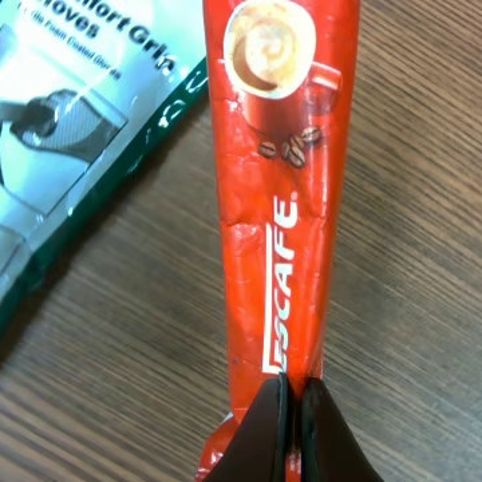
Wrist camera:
Prompt: Quick sanity check: is the pale green packet at pixel <26, 107> closer than 0.08 metres to the end effector tips? Write 1 for yes and 0 for no.
Response: 0

